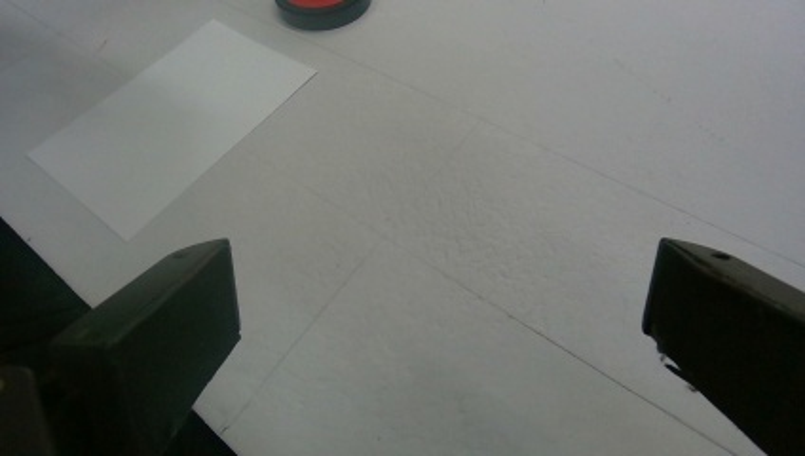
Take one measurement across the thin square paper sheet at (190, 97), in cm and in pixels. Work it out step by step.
Physical span ≈ 14.7 cm
Edges: (77, 198), (254, 41)
Span in the image = √((254 − 77)² + (198 − 41)²) = 237 px
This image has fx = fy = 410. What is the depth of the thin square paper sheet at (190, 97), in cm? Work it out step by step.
Depth = focal length × physical span / span in the image = 410 × 14.7 / 237 = 25.4 cm
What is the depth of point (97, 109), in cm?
26.1
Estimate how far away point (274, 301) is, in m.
0.189
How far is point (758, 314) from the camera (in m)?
0.065
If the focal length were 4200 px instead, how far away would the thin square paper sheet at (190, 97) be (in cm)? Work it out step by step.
Depth = focal length × physical span / span in the image = 4200 × 14.7 / 237 = 260.5 cm
